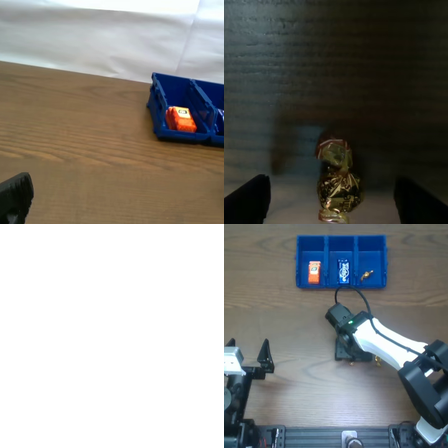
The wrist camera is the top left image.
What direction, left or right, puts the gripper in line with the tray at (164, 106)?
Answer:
right
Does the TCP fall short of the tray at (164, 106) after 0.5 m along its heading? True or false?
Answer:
false
